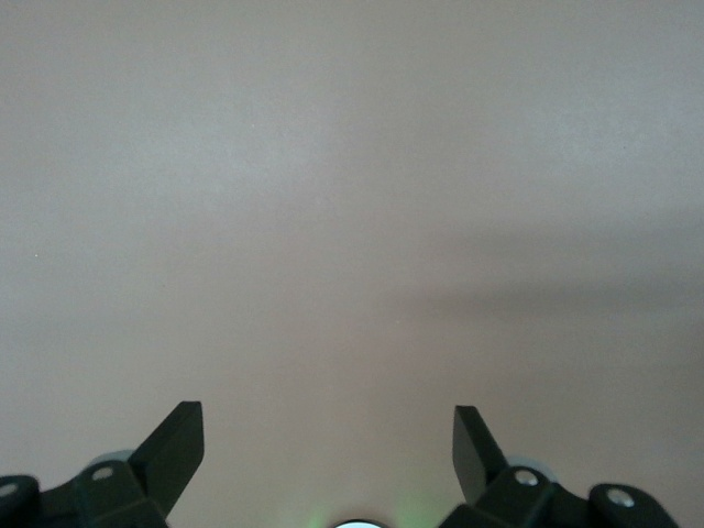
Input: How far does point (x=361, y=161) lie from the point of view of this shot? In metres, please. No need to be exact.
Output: about 0.59 metres
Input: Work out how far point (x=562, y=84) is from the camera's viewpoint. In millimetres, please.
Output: about 565 millimetres
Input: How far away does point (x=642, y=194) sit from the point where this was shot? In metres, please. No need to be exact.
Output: about 0.59 metres
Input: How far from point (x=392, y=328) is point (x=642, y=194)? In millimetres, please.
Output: about 397 millimetres
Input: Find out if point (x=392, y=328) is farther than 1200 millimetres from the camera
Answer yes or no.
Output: no
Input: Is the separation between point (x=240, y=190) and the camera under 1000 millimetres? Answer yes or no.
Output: yes
